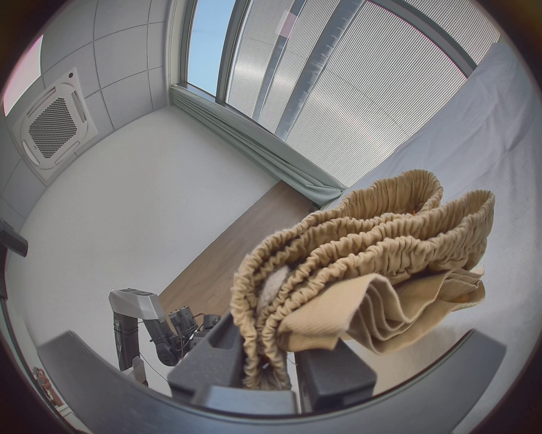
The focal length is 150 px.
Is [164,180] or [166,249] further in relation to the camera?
[164,180]

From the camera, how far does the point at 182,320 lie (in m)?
0.265

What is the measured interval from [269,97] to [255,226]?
1098 mm

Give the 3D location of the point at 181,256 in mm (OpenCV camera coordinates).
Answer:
(-612, 266, 893)

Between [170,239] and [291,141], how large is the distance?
1245mm

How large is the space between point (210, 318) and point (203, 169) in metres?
1.293

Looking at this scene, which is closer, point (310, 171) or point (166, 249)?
point (166, 249)

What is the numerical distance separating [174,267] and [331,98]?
1.568 m

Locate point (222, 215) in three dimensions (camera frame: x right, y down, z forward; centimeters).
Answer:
(-37.7, -1.2, 112.6)

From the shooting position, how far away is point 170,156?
1215 mm

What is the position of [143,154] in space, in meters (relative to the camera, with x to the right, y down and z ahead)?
(-1.285, -0.632, 1.127)

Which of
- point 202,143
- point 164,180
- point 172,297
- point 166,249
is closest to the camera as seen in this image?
point 172,297

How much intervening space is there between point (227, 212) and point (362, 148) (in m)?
1.131

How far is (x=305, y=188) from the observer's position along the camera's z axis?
123.1cm

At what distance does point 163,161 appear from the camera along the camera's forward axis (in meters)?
1.166

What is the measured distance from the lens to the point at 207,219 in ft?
3.528

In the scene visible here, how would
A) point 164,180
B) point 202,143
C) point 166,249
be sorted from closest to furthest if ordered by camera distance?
point 166,249, point 164,180, point 202,143

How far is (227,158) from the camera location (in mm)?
1413

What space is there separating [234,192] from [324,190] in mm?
766

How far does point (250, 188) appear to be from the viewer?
4.357 feet

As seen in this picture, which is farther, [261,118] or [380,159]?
[261,118]

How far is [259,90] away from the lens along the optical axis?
3.397 ft

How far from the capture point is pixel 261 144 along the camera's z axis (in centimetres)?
124.4
